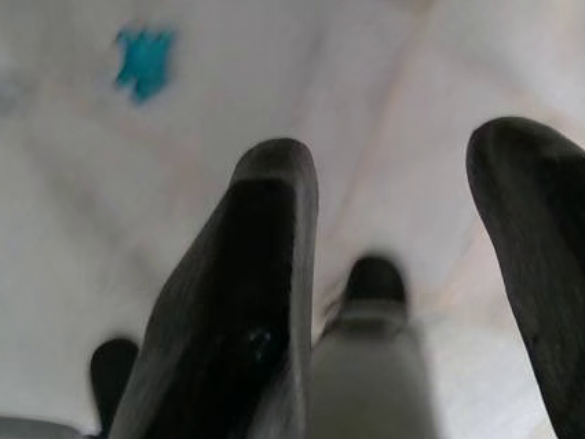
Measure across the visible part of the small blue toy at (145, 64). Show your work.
Real size ≈ 9.1 cm
Opposite edges: (145, 28), (145, 101)
Size in pixels = 101 − 28 = 73 px
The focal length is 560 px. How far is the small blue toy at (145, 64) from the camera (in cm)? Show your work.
Distance from the camera = focal length × real size ÷ size in pixels = 560 × 9.1 ÷ 73 = 69.8 cm
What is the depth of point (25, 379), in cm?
65.8
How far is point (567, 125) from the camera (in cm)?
64.8
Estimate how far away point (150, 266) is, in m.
0.65
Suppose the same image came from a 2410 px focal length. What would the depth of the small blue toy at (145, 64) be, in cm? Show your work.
Distance from the camera = focal length × real size ÷ size in pixels = 2410 × 9.1 ÷ 73 = 300.4 cm
